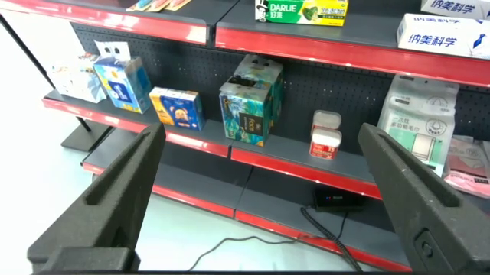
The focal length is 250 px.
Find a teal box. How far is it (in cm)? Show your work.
Location: (123, 76)
Opposite edges: (114, 58), (142, 113)
Size in pixels = √((142 − 114)² + (113 − 58)²) = 62 px
Real size ≈ 19.8 cm
Distance from the camera = focal length × real size ÷ size in pixels = 250 × 19.8 ÷ 62 = 79.8 cm
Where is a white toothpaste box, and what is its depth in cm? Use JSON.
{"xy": [475, 12], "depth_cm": 46.4}
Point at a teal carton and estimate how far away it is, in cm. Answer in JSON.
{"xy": [259, 69], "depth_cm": 76.5}
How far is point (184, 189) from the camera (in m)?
1.077
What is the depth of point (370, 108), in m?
0.834
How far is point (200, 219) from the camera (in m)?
1.185
